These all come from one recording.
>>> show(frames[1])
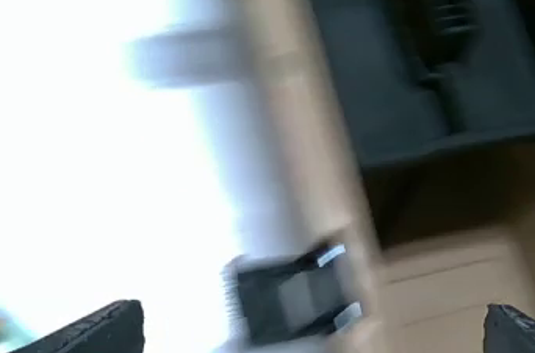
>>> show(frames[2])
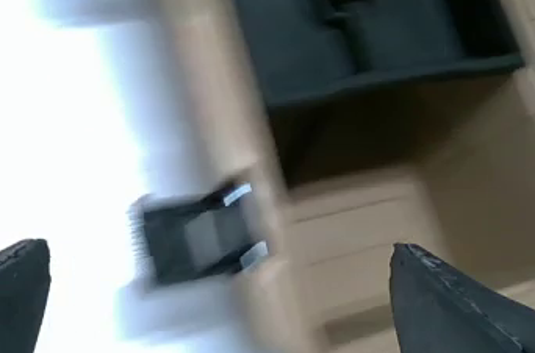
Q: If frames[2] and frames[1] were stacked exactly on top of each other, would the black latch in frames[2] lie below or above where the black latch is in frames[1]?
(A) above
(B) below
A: A
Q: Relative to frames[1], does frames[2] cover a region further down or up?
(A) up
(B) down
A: B
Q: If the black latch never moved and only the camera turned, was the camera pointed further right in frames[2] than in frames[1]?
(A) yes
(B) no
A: A
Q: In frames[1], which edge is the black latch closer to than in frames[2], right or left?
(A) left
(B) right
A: B
